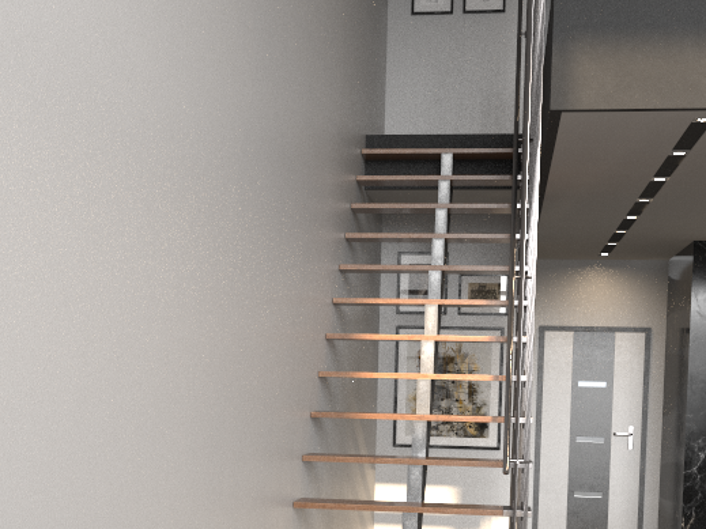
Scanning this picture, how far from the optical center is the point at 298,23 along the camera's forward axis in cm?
595

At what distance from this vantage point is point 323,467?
6839mm

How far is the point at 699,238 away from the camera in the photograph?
9236mm

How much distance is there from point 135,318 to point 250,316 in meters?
1.54

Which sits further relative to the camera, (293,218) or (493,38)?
(493,38)

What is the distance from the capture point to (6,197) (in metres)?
2.50

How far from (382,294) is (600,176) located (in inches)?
134

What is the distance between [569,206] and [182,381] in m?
4.44

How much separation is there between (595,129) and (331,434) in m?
2.59

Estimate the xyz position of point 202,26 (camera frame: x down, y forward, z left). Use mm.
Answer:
(-775, 4117, 503)

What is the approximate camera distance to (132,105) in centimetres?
336

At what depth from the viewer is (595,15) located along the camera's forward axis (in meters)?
5.19

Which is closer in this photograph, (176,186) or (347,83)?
(176,186)

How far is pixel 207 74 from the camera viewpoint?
418 centimetres

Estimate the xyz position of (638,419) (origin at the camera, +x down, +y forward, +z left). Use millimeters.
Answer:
(1382, 10611, -2549)

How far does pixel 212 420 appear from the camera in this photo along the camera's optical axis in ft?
13.9

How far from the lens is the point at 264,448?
203 inches

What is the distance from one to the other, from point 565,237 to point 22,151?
7121 millimetres

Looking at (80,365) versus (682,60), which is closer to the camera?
(80,365)

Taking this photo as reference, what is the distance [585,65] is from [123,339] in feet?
8.86

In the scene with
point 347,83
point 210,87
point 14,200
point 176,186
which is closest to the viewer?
point 14,200

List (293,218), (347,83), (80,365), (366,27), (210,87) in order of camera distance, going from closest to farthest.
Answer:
1. (80,365)
2. (210,87)
3. (293,218)
4. (347,83)
5. (366,27)

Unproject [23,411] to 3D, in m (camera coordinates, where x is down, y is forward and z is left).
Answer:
(0.32, 2.55, 0.71)
